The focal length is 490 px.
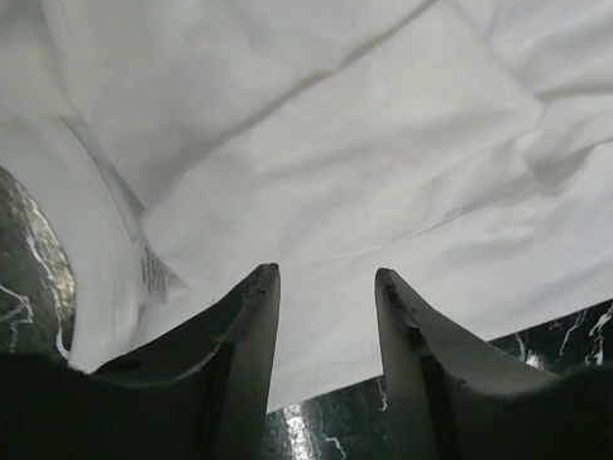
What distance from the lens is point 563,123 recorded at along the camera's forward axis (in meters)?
0.281

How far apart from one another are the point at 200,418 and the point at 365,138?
0.188m

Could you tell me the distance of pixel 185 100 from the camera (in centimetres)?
20.9

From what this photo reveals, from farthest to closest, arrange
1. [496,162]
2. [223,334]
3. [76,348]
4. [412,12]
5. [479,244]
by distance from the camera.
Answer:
[479,244] > [496,162] > [76,348] > [412,12] > [223,334]

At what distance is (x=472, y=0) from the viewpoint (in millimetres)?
225

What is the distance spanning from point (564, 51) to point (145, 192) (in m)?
0.230

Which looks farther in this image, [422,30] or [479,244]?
[479,244]

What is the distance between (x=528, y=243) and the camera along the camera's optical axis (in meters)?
0.307

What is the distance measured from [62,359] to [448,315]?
21.6 centimetres

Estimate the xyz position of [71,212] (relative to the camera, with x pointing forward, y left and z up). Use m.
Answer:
(0.218, 0.102, 0.008)

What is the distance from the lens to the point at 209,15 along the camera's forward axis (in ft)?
0.645

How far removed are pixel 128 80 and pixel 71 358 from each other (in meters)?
0.135

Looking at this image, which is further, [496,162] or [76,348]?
[496,162]

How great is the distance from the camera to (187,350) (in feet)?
0.272

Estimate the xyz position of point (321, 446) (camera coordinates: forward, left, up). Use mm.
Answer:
(319, -10, -139)

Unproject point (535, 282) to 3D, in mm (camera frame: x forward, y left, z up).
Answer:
(323, -154, -35)

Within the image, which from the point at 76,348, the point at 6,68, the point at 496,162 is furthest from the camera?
the point at 496,162

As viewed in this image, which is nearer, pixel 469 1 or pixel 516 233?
pixel 469 1

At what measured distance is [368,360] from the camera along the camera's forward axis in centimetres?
30.2

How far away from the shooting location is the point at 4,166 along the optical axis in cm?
20.4

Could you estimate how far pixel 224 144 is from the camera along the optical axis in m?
0.214

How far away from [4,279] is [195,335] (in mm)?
170

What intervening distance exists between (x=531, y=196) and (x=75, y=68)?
0.249m
